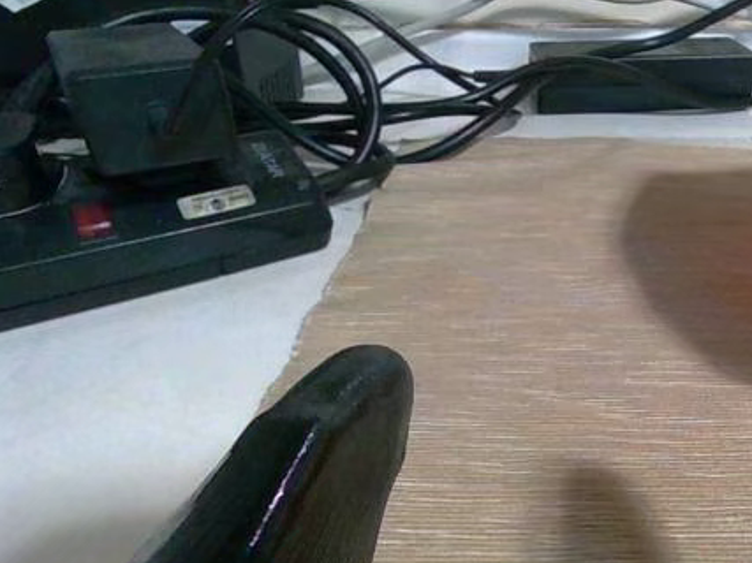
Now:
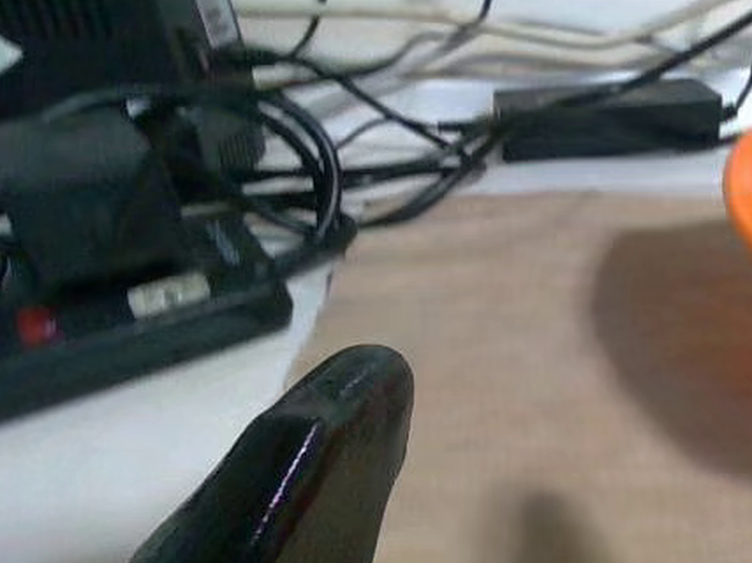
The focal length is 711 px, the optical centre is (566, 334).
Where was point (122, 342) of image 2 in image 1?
[171, 245]
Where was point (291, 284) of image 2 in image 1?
[331, 205]
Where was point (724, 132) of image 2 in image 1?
out of view
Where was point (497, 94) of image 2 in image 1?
[533, 45]
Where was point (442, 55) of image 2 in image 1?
[481, 7]
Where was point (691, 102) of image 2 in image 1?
[726, 58]
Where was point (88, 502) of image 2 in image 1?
[138, 382]
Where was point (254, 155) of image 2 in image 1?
[293, 95]
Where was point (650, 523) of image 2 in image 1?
[677, 419]
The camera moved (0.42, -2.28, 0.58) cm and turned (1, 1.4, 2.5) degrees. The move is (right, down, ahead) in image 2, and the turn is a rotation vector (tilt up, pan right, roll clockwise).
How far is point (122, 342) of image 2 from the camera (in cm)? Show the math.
In image 1: (171, 245)
Lens distortion: small
With the camera's turn undone = (171, 245) rotated by (-1, -1.4, -2.5) degrees = (145, 274)
Disparity in y = 274 - 342 = -68 px
Pixels from centre = 274 - 334 = -60 px
Depth = (focal length * move down - pixels from centre * move ahead) / disparity = (711 * (-2.28) - (-60) * 0.58) / (-68) = (-1621.08 - (-34.8)) / (-68) = -1586.28 / (-68) = 23.3 cm
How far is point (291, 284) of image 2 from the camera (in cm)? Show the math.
In image 1: (331, 205)
Lens distortion: small
With the camera's turn undone = (331, 205) rotated by (-1, -1.4, -2.5) degrees = (307, 228)
Disparity in y = 228 - 284 = -56 px
Pixels from centre = 228 - 334 = -106 px
Depth = (focal length * move down - pixels from centre * move ahead) / disparity = (711 * (-2.28) - (-106) * 0.58) / (-56) = (-1621.08 - (-61.48)) / (-56) = -1559.6 / (-56) = 27.8 cm
